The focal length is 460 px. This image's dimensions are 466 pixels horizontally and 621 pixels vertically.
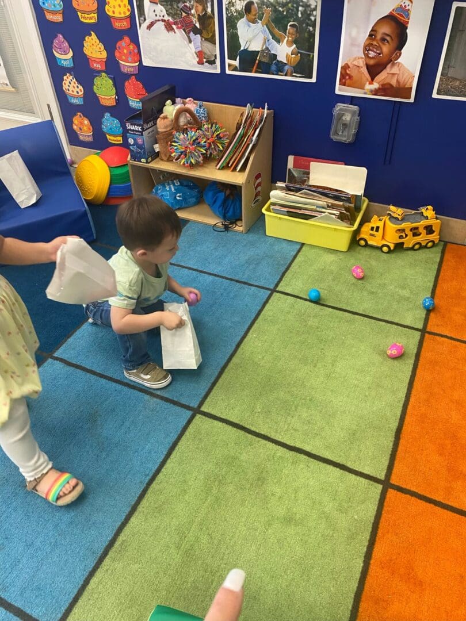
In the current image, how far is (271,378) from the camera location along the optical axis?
161cm

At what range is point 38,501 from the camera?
1292 mm

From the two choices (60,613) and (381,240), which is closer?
(60,613)

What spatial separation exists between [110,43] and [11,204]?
103 centimetres

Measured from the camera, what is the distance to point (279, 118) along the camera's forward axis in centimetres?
229

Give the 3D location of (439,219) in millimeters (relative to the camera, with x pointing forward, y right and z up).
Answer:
(2193, 982, 430)

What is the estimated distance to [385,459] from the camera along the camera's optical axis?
1363 millimetres

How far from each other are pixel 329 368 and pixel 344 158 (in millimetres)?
1158

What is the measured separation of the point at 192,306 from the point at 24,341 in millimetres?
757

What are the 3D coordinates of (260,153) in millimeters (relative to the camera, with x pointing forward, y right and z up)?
(2275, 135, 772)

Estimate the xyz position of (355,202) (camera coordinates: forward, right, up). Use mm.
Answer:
(2221, 590, 518)

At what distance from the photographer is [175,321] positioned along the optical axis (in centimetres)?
145

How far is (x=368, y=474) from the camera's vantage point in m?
1.33

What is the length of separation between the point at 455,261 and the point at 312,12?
125cm

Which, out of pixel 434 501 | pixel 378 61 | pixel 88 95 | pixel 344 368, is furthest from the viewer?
pixel 88 95

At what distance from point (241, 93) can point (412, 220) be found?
1049 millimetres

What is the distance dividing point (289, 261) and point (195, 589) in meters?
1.43

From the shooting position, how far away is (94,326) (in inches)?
72.6

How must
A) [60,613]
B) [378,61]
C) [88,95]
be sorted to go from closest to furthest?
[60,613], [378,61], [88,95]

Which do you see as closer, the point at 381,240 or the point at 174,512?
the point at 174,512

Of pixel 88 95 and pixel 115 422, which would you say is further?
pixel 88 95

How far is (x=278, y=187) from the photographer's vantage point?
2.28m

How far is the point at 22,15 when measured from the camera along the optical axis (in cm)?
262
